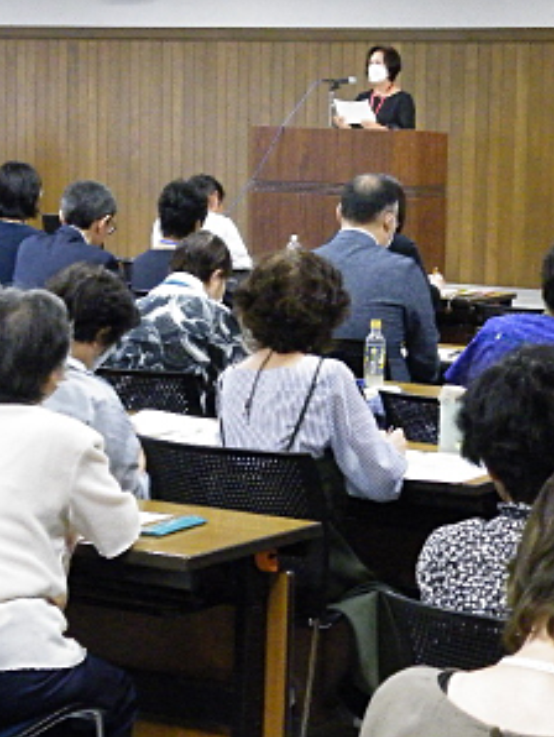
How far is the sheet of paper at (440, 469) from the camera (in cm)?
429.3
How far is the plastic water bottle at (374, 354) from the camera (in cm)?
580.5
